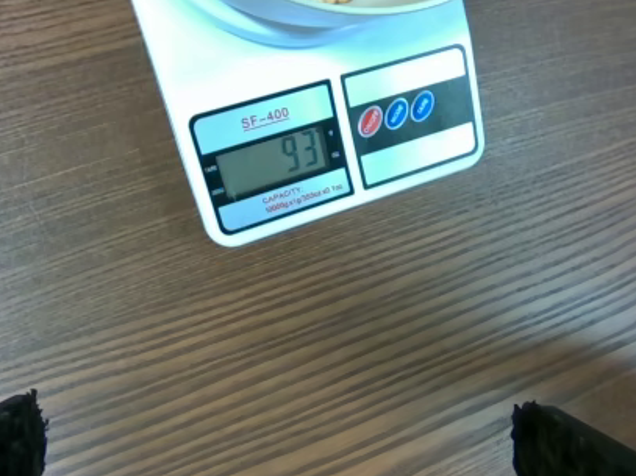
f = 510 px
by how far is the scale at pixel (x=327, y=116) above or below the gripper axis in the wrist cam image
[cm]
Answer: up 2.4
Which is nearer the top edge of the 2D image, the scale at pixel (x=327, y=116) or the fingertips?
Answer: the scale at pixel (x=327, y=116)
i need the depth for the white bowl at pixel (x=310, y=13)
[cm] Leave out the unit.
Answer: 15.3
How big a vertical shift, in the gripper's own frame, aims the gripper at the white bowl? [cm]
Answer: up 6.9
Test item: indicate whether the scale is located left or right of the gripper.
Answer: right
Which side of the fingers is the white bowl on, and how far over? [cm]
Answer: right 0.6
